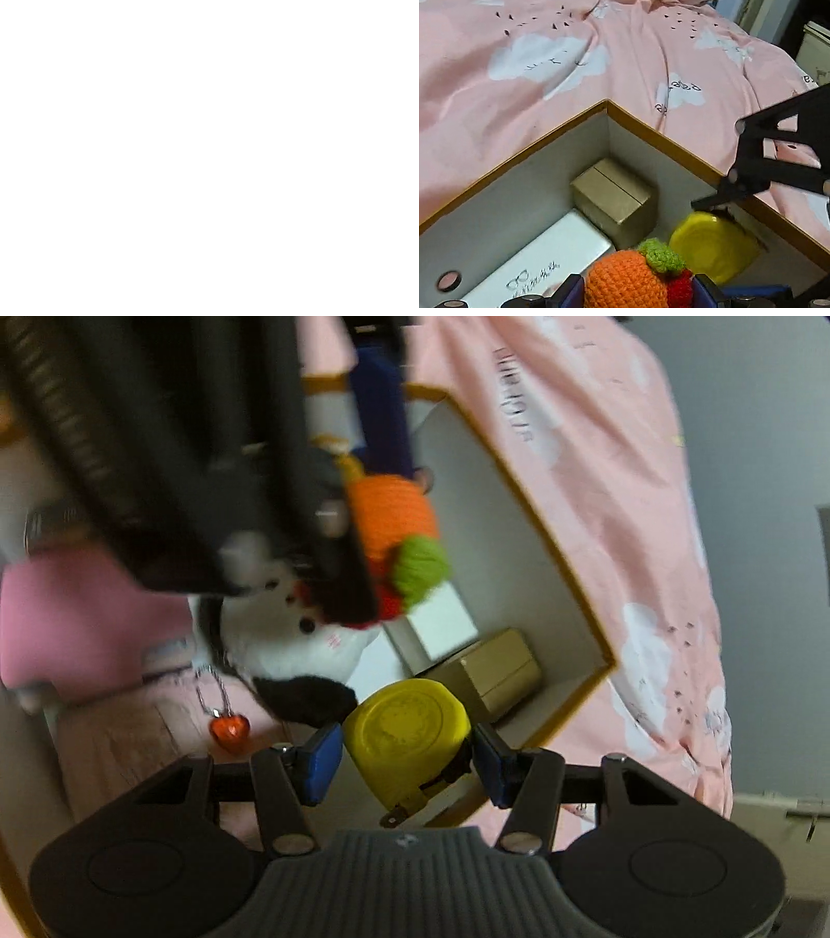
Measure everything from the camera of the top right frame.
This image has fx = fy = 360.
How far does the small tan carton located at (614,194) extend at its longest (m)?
My estimate is 0.079 m.
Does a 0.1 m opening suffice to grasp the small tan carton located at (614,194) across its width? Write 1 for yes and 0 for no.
1
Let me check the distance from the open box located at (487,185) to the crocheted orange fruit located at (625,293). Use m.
About 0.143 m.
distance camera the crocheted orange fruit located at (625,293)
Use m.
0.137 m or so.
